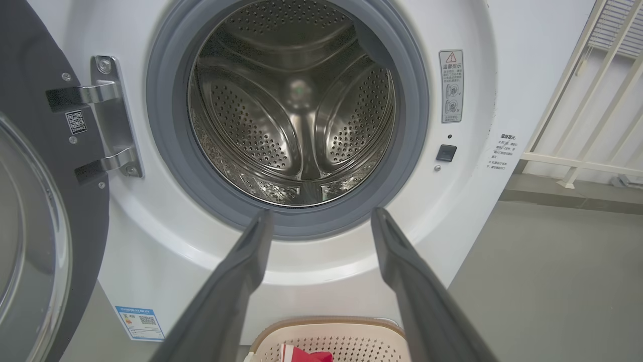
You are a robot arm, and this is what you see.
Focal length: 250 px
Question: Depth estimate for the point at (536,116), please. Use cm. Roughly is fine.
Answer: 29 centimeters

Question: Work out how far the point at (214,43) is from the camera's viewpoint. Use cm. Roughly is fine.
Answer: 55 centimeters

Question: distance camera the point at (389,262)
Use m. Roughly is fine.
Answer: 0.08 meters

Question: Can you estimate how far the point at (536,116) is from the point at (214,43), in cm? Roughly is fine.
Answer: 64 centimeters

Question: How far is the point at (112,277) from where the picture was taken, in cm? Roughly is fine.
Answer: 39 centimeters

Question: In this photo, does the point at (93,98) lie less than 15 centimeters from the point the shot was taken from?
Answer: no

